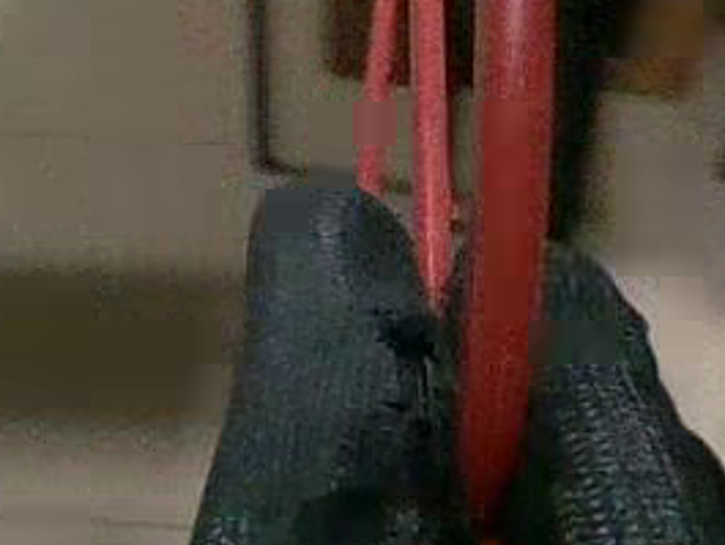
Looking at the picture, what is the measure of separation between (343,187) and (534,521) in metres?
0.035

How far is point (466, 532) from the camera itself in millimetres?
61

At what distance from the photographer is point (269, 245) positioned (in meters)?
0.082

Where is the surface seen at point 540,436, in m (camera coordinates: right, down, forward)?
(0.010, 0.009, 0.065)

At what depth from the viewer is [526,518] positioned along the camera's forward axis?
6.2 centimetres

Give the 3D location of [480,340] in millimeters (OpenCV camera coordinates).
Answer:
(7, 4, 66)

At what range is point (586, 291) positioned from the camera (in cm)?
7.6

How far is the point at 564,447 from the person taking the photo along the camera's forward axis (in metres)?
0.064

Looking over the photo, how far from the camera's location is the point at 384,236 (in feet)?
0.270

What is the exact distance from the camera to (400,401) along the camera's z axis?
0.065 m

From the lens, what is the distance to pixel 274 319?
73mm

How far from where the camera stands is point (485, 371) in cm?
6.5

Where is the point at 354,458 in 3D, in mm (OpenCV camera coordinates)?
(0, 10, 61)
